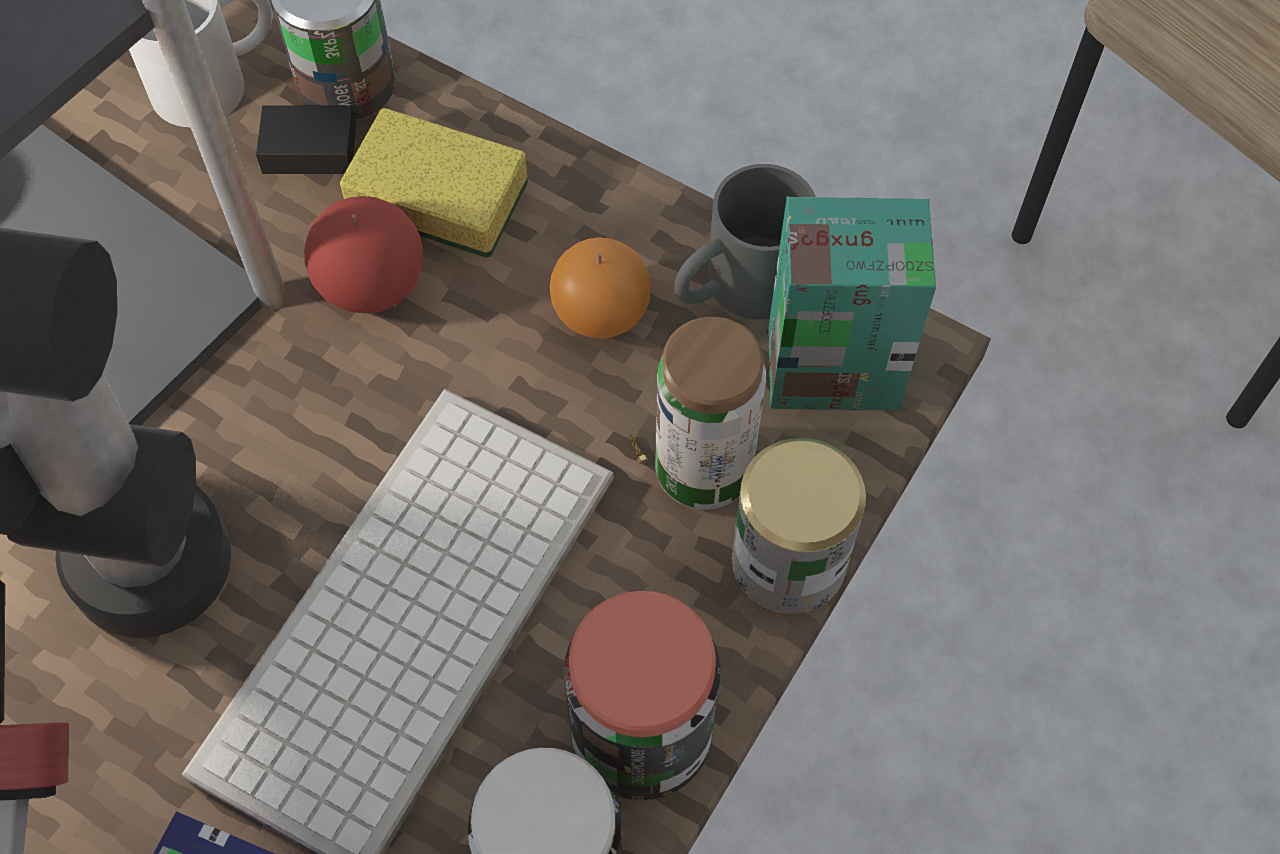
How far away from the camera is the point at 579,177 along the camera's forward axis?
1218 millimetres

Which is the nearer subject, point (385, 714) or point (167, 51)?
point (167, 51)

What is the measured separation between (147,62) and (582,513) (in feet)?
1.482

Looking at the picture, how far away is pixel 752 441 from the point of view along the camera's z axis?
3.393 ft

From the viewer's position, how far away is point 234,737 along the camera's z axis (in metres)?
1.008

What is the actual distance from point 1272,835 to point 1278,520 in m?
0.405

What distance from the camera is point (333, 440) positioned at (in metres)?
1.119

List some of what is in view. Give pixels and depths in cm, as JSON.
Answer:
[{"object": "keyboard", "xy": [400, 632], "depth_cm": 103.9}, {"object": "can", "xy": [338, 52], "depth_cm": 116.7}]

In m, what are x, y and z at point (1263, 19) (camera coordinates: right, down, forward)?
(0.707, -0.462, 1.890)

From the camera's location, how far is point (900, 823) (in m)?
1.933

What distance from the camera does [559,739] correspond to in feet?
3.365

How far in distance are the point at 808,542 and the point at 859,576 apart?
3.695ft

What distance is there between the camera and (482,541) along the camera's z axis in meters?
1.071

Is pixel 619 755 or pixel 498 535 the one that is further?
pixel 498 535

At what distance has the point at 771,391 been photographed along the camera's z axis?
1123mm

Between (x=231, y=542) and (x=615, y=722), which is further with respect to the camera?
(x=231, y=542)

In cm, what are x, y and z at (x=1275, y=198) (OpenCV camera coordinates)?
(89.0, -32.0, 233.4)

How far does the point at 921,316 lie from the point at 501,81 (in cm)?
151.7
